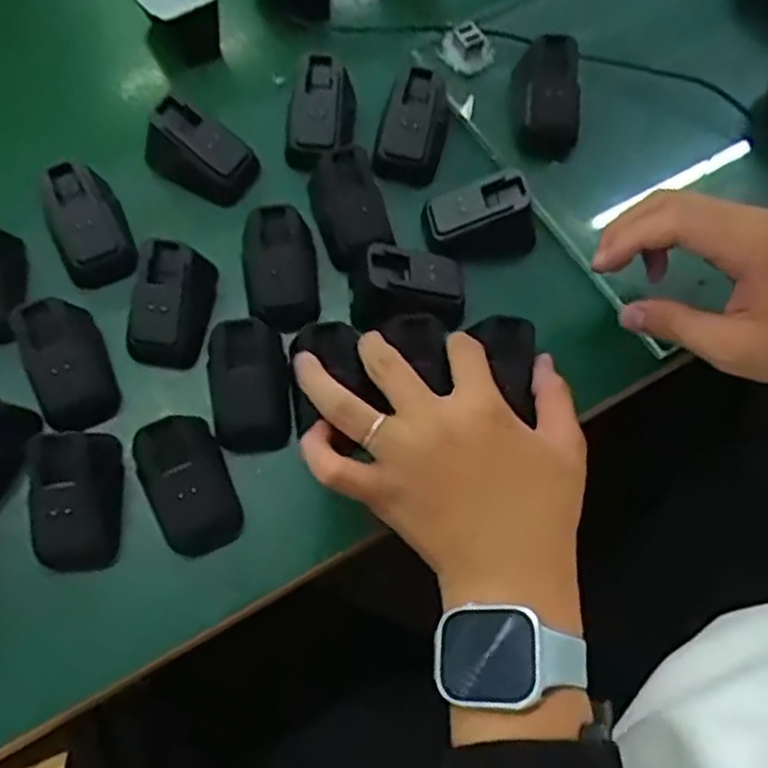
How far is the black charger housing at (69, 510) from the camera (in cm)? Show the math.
Opposite edges: (75, 432), (75, 571)
Physical size ~ 7.2 cm
Size in pixels = 571 - 432 = 139 px
Focal length ~ 760 px
Depth = focal length * physical size / size in pixels = 760 * 7.2 / 139 = 39.4 cm
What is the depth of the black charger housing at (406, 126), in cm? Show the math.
Opposite edges: (428, 68), (397, 181)
Physical size ~ 7.6 cm
Size in pixels = sqrt((428 - 397)**2 + (181 - 68)**2) = 117 px
Depth = focal length * physical size / size in pixels = 760 * 7.6 / 117 = 49.4 cm
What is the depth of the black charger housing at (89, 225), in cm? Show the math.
Opposite edges: (61, 162), (110, 283)
Physical size ~ 7.9 cm
Size in pixels = sqrt((110 - 61)**2 + (283 - 162)**2) = 131 px
Depth = focal length * physical size / size in pixels = 760 * 7.9 / 131 = 45.8 cm
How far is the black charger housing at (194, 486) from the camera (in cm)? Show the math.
Opposite edges: (161, 419), (215, 549)
Physical size ~ 7.5 cm
Size in pixels = sqrt((215 - 161)**2 + (549 - 419)**2) = 141 px
Depth = focal length * physical size / size in pixels = 760 * 7.5 / 141 = 40.4 cm
